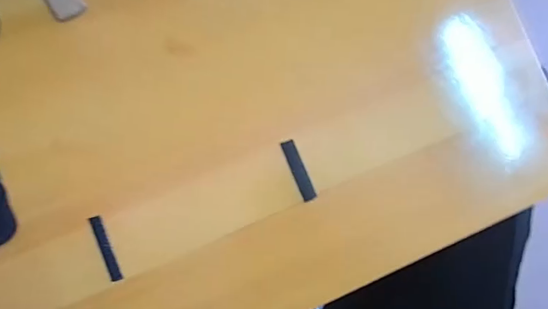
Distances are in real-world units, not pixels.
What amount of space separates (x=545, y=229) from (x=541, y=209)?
7.5 cm

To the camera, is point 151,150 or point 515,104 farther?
point 151,150

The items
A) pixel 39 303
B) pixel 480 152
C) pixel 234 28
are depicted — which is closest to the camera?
pixel 39 303

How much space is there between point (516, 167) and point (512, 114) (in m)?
0.040

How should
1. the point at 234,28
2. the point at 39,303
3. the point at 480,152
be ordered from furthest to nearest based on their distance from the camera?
the point at 234,28 → the point at 480,152 → the point at 39,303

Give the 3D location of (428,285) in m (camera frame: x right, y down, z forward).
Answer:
(0.146, 0.124, 0.370)

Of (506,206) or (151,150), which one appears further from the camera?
(151,150)

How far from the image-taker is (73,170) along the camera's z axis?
0.321 m

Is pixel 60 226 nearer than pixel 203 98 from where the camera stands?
Yes

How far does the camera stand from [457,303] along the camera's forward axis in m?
0.358

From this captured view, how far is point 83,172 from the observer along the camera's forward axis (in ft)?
1.070

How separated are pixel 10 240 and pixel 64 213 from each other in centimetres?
3.6

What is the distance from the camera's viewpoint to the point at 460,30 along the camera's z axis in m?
0.315

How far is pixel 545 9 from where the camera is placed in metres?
1.560

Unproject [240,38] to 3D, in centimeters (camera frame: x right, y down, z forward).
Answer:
(-2.8, -10.0, 35.8)

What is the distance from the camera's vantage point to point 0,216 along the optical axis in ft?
0.937

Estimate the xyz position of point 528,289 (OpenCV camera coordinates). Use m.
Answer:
(1.001, 0.530, 1.514)

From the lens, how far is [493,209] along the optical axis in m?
0.315

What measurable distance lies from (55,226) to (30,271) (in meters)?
0.033

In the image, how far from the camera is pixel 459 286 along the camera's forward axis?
357 millimetres

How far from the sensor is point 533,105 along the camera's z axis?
0.952 ft

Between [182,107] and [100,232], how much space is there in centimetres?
13.0

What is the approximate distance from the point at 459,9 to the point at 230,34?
18.7cm
